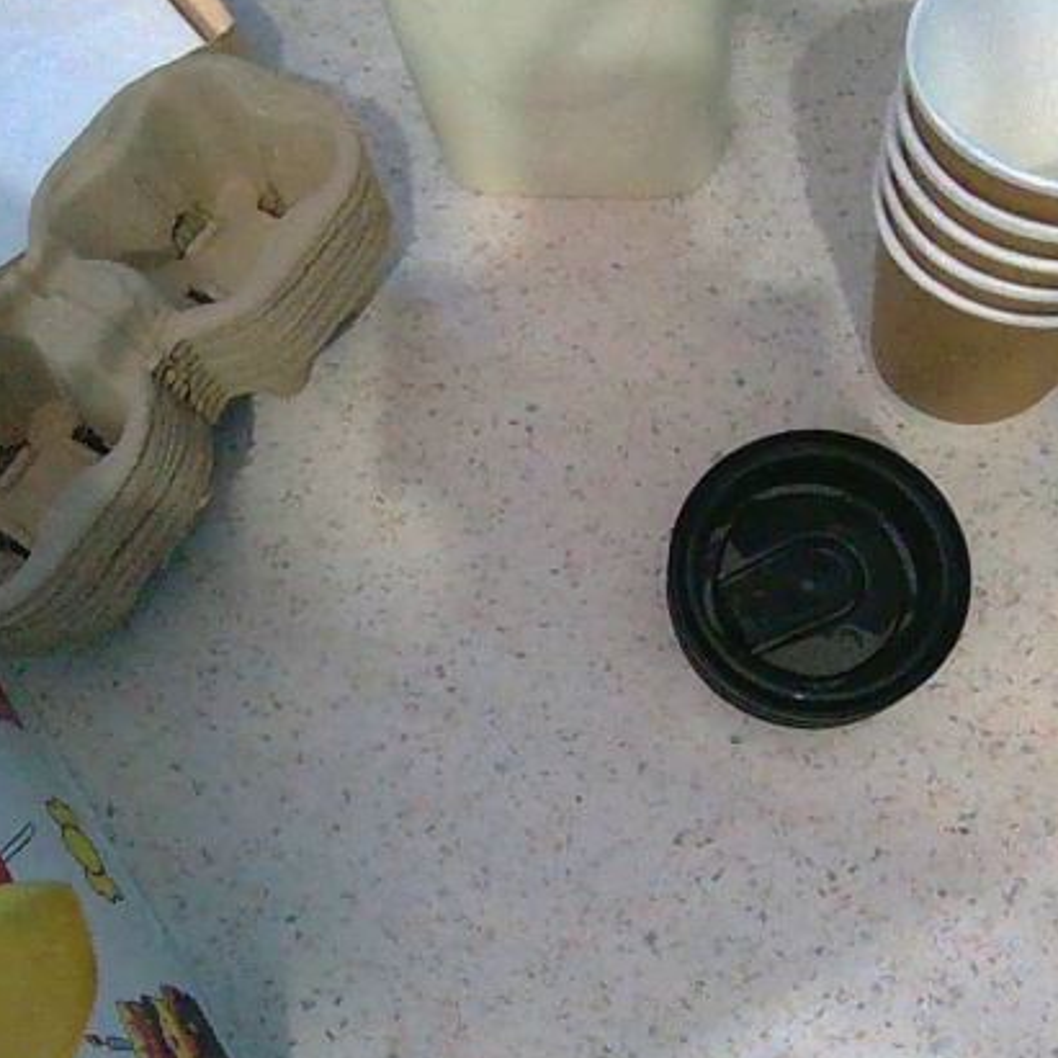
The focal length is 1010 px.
> Drag the black lid horizontally toward the nearest side edge of the frame. Which of its sides is at the front, right or left?
right
> To grab the black lid, should the gripper move toward the right or left side of the image?
right
